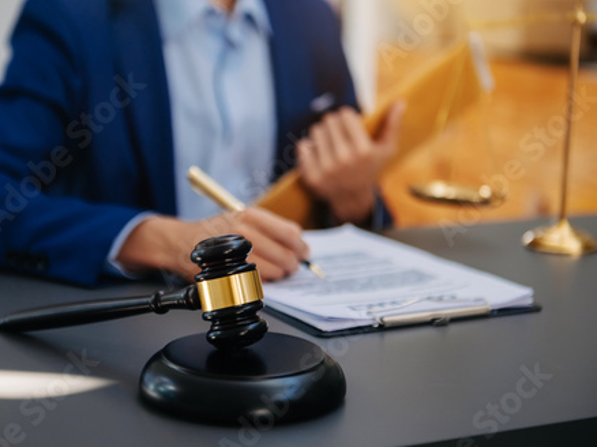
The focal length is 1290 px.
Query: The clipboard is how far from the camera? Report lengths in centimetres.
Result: 93.7 centimetres.
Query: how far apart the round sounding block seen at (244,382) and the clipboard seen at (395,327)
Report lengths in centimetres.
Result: 20.1 centimetres.
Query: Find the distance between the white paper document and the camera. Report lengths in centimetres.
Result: 103.0 centimetres.
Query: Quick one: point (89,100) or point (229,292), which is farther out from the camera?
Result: Point (89,100).
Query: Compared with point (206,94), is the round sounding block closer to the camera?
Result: Yes.
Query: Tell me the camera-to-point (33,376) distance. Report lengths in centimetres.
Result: 83.3 centimetres.
